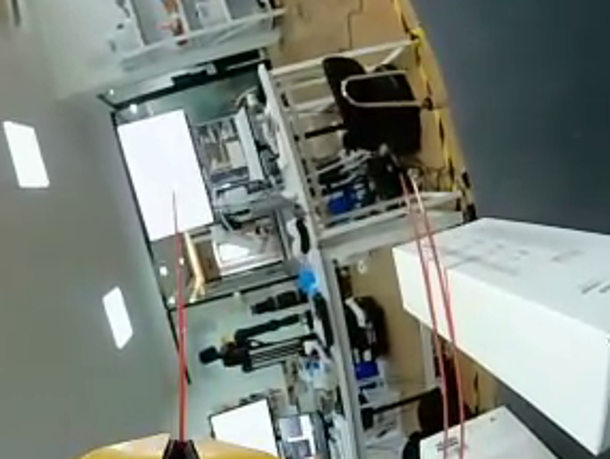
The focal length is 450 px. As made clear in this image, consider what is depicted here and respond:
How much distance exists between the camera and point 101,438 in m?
3.252

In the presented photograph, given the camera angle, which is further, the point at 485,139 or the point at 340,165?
the point at 340,165

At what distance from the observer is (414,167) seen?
242.7 cm

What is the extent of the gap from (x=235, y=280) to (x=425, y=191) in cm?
399.3

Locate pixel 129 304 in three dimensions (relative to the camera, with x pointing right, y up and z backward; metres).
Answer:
(-2.062, -0.893, -4.979)

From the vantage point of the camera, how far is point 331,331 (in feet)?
6.265

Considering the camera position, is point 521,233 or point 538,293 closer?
point 538,293

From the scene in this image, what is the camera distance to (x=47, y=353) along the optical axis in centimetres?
279.4

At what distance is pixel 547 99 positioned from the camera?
293mm

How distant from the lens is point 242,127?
2.182m

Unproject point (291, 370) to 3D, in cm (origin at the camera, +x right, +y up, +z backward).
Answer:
(-11.9, -166.6, -520.3)

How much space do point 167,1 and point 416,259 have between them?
449.0cm

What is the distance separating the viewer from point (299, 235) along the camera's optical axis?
1.894 metres

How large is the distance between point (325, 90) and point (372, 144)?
2388 mm

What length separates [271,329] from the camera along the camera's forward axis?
423.2 cm

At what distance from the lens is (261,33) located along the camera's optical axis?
454.3 cm

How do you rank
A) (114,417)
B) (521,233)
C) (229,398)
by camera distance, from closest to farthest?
(521,233)
(114,417)
(229,398)

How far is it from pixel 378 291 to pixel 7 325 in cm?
293.4

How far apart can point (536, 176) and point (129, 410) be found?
4594 mm

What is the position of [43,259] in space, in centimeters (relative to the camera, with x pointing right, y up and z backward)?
(-204.9, -23.3, -312.0)

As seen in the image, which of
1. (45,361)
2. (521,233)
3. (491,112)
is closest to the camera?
(521,233)

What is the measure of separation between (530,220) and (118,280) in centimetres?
512.8

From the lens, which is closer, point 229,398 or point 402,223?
point 402,223
